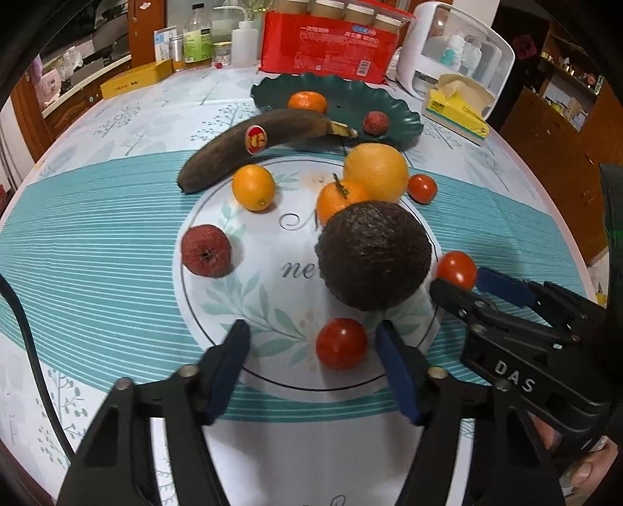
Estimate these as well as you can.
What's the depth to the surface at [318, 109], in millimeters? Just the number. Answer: 227
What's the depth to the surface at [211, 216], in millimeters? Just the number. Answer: 166
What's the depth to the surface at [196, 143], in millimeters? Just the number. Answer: 214
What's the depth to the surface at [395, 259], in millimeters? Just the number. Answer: 106
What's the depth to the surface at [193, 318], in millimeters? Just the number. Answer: 127
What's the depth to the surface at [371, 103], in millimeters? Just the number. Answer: 316
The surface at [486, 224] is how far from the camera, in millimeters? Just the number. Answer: 215
